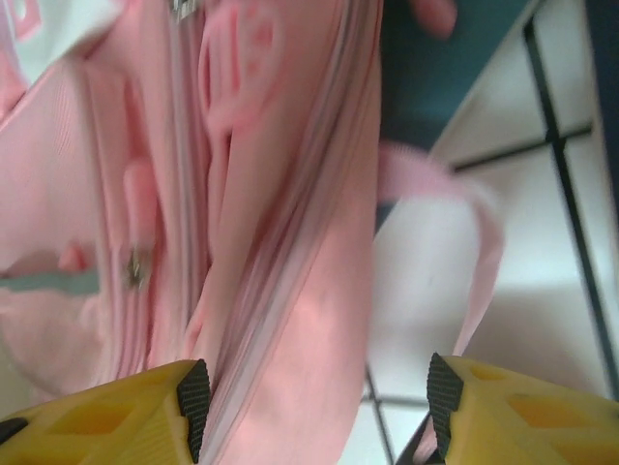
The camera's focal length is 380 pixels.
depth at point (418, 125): 15 centimeters
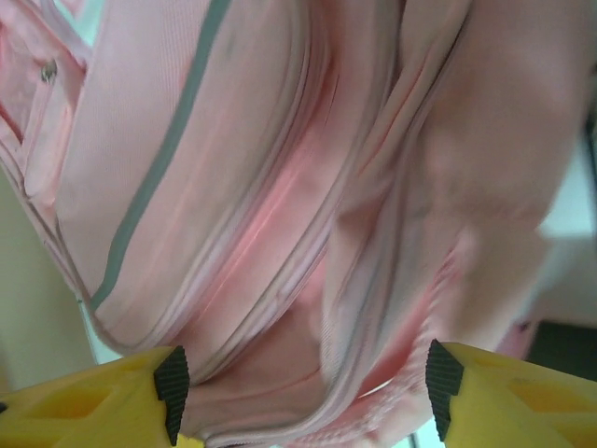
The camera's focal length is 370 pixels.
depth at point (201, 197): 17 centimeters
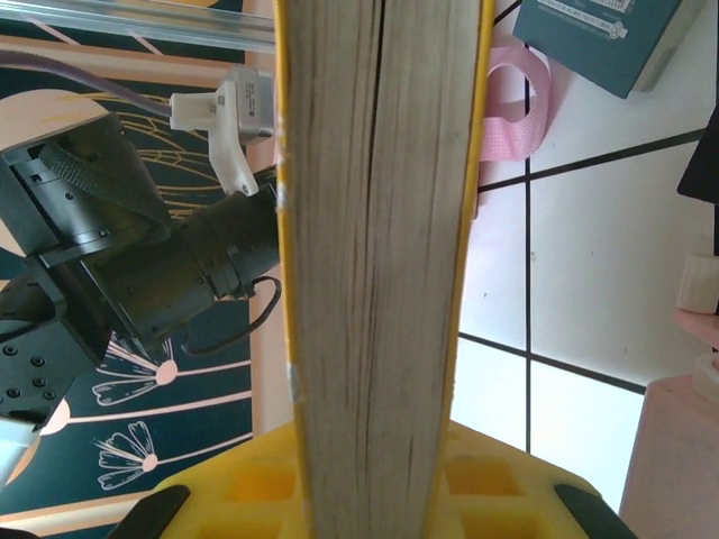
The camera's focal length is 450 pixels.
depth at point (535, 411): 25 centimeters
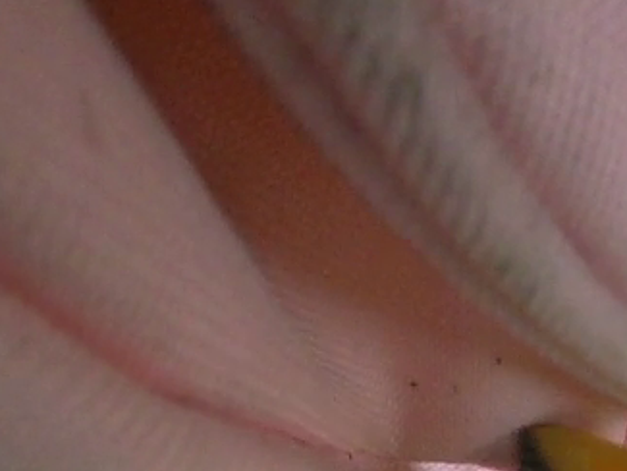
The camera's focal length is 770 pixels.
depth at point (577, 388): 9 centimeters
